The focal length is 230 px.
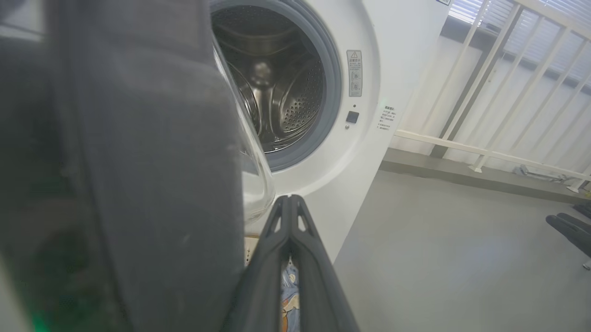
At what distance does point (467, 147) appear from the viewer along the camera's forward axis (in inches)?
57.61

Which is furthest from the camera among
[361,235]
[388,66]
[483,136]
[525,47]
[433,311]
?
[483,136]

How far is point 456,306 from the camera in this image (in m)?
0.648

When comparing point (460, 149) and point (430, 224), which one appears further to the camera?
point (460, 149)

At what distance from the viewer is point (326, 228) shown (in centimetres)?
56.7

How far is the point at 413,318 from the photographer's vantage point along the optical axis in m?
0.588

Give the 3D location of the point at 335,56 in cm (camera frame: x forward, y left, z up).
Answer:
(38.4, -6.9, 17.9)

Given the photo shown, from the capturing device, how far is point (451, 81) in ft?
4.287

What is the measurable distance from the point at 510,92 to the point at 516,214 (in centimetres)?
70.8

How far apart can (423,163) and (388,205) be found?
1.994 feet

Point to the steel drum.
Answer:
(277, 92)

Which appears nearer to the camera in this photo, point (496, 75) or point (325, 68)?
point (325, 68)

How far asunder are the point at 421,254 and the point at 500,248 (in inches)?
17.33

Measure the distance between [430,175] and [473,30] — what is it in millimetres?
826

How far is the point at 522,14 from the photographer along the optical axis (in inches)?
41.64

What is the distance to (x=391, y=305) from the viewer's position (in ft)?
2.007

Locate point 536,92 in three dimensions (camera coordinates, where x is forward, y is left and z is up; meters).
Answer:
(1.270, -1.424, 0.415)

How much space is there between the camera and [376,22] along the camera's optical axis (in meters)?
0.349
